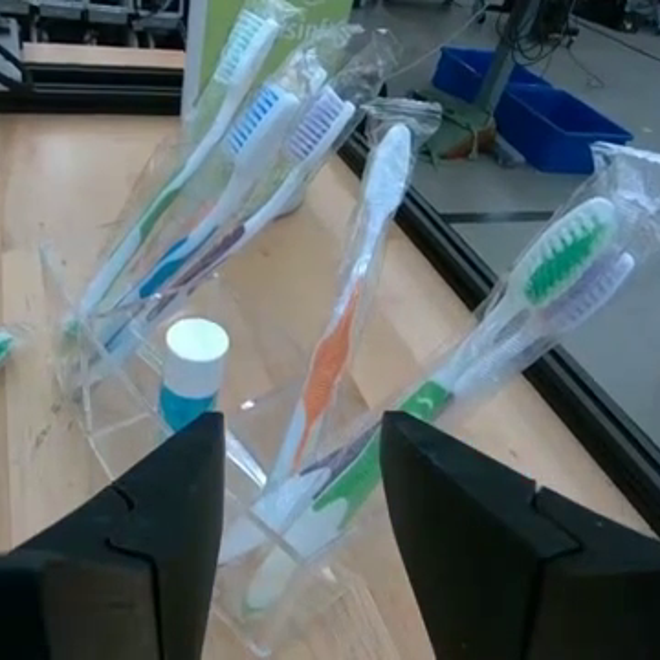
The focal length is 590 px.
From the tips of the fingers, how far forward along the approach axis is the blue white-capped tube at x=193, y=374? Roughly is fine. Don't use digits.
ten centimetres
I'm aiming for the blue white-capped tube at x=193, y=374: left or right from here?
left
